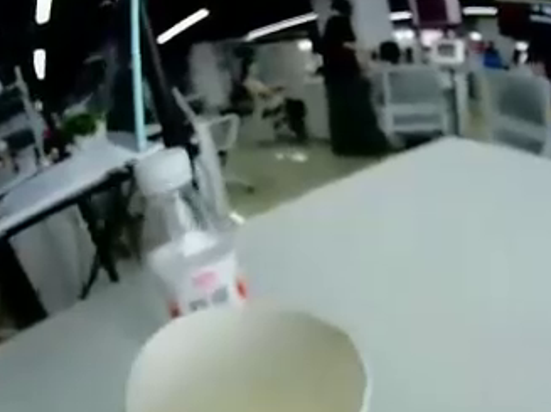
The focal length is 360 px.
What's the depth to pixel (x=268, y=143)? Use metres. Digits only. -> 4.519
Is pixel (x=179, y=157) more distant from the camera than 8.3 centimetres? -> Yes.
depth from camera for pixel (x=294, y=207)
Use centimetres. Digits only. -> 55.3
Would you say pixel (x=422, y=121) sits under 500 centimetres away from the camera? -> Yes.
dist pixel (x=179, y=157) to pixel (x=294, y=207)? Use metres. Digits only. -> 0.366
